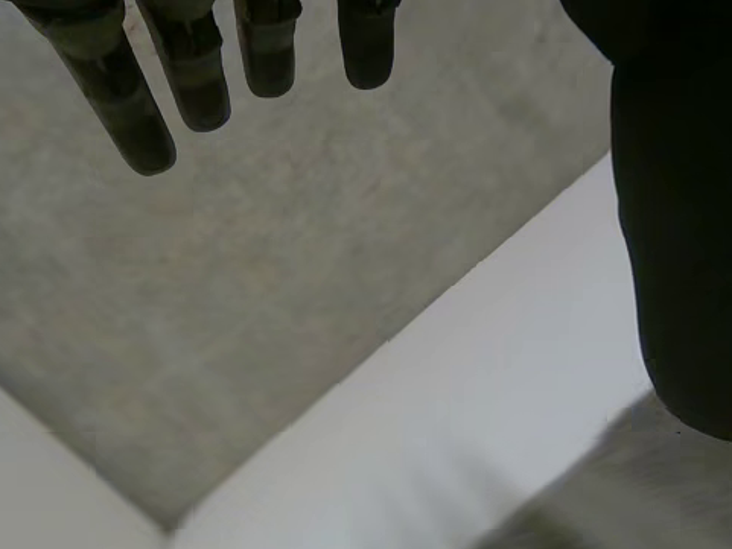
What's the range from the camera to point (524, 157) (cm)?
68.2 cm
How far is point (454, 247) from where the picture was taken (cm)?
67.7 cm
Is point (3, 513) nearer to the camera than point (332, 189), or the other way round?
point (3, 513)
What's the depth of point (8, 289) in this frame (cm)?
58.4 cm
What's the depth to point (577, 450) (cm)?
32.0 cm
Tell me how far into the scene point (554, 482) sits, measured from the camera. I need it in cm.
31.2 cm
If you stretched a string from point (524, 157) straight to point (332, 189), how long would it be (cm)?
22.3 cm
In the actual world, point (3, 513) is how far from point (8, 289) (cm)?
22.2 cm
